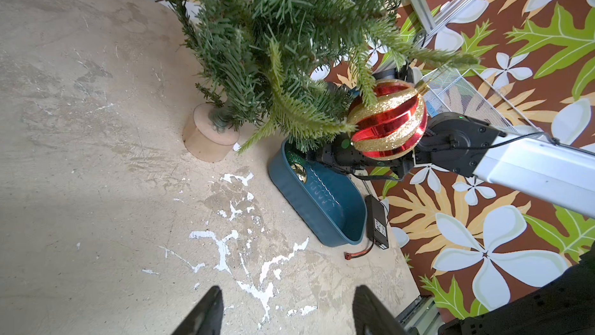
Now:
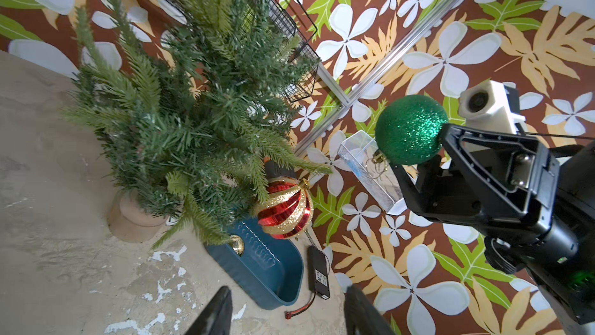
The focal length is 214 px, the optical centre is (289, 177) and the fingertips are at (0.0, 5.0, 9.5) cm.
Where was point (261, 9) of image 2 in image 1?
out of view
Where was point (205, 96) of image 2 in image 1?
out of view
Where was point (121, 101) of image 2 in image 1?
out of view
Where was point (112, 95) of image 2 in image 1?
out of view
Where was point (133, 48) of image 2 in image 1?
out of view
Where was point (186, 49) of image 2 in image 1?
out of view
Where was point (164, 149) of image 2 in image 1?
[260, 15]
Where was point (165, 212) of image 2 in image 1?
[249, 115]
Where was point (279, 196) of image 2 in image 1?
[390, 100]
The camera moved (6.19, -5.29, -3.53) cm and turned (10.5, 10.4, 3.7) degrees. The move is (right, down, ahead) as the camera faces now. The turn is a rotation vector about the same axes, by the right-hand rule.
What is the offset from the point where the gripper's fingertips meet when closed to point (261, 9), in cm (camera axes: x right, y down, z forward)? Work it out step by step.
Match in image 1: out of view, so can't triangulate
Depth: about 23.1 cm
Right of the camera: about -3.0 cm
Down from the camera: about -17.0 cm
From the fingertips = (right, down, depth) - fingertips = (-3.0, -17.0, 23.1) - (0.0, 5.0, 9.5) = (-3.0, -22.0, 13.6) cm
Between the fingers? no
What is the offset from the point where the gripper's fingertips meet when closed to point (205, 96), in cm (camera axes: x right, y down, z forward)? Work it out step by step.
Match in image 1: out of view, so can't triangulate
Depth: about 21.0 cm
Right of the camera: about -8.2 cm
Down from the camera: about -7.4 cm
From the fingertips = (right, down, depth) - fingertips = (-8.2, -7.4, 21.0) - (0.0, 5.0, 9.5) = (-8.2, -12.4, 11.5) cm
Between the fingers? no
